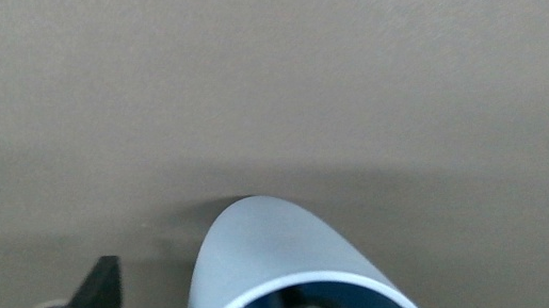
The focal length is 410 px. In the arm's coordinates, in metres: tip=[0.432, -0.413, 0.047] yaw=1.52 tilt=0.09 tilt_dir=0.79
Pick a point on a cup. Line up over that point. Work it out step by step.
Cup: at (264, 250)
Going straight down, the gripper lands at: (194, 292)
Error right in the picture ≈ 0.025 m
Error up in the picture ≈ 0.027 m
Picture right, in the arm's axes = (cos(yaw), sin(yaw)) = (cos(1.52), sin(1.52)) = (0.051, 0.999)
Picture up, in the arm's axes = (-sin(yaw), cos(yaw)) = (-0.999, 0.051)
Move = error right × picture right + error up × picture up = 0.025 × (0.051, 0.999) + 0.027 × (-0.999, 0.051) = (-0.026, 0.026) m
Target = tip + move = (0.432, -0.413) + (-0.026, 0.026) = (0.406, -0.387) m
Length of the move = √((-0.026)² + 0.026²) = 0.037 m
Lined up to begin with (within 0.02 m)? 0.037 ≥ 0.02, so no
